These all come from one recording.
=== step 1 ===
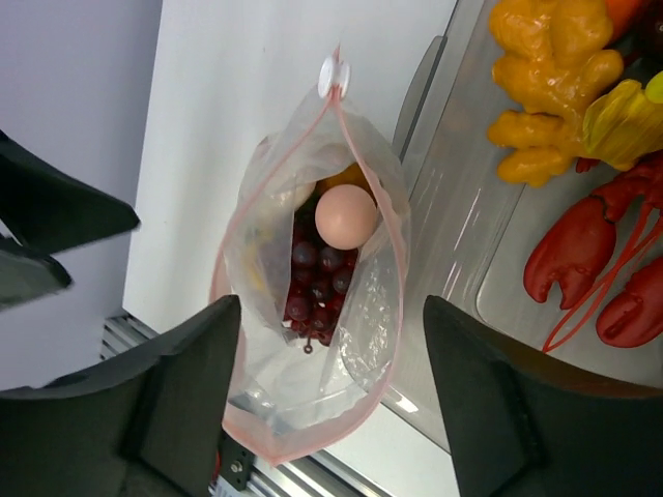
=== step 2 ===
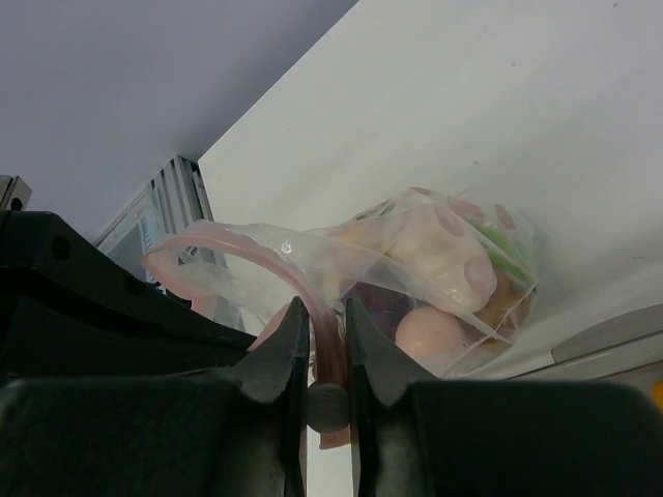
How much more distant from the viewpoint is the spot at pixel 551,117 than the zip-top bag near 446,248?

~10.5 cm

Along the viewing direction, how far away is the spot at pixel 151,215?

~70.8 cm

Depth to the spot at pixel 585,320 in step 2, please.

~31.9 cm

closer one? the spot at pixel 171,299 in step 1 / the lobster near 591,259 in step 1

the lobster near 591,259 in step 1

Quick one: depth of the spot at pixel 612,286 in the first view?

~27.9 cm

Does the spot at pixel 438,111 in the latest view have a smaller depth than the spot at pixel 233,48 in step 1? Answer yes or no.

yes

